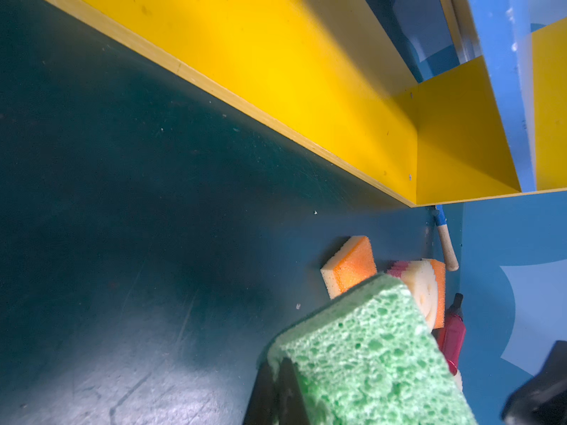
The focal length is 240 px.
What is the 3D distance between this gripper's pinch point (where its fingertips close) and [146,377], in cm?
8.5

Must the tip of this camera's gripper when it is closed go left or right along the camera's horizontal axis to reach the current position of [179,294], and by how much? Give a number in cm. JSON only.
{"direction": "left", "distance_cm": 6.0}

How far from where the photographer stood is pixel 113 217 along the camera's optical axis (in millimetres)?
123

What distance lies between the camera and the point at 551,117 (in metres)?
0.316

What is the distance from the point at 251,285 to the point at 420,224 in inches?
15.36

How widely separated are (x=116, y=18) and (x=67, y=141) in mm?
63

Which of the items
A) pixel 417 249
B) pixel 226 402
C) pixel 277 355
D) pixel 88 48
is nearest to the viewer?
pixel 277 355

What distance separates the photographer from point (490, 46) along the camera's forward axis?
0.413 ft

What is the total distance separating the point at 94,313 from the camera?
112 millimetres

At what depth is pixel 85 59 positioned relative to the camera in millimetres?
123

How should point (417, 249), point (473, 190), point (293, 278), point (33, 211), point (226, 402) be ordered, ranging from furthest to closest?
point (417, 249) → point (473, 190) → point (293, 278) → point (226, 402) → point (33, 211)

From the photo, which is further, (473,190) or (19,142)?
(473,190)

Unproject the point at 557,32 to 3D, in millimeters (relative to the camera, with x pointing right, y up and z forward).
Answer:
(334, 205, 333)

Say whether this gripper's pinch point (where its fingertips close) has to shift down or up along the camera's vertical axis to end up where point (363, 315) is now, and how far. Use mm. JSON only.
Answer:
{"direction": "up", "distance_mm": 25}

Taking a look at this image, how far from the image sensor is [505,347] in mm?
589

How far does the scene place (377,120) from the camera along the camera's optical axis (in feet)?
1.062

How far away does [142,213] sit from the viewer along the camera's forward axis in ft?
0.435

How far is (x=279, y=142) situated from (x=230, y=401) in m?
0.193

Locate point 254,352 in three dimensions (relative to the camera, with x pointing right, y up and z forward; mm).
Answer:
(-23, -102, 176)

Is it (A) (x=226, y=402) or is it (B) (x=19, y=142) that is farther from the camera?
(A) (x=226, y=402)

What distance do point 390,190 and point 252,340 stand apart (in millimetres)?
270

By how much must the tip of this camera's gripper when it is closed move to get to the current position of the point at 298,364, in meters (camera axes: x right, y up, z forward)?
(0.010, 0.010, -0.008)

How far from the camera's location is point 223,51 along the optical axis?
168 mm

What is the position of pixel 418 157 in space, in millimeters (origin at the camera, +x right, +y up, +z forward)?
(221, 82, 414)

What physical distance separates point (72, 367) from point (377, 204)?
33.9 centimetres

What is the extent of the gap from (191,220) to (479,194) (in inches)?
15.34

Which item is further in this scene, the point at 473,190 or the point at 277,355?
the point at 473,190
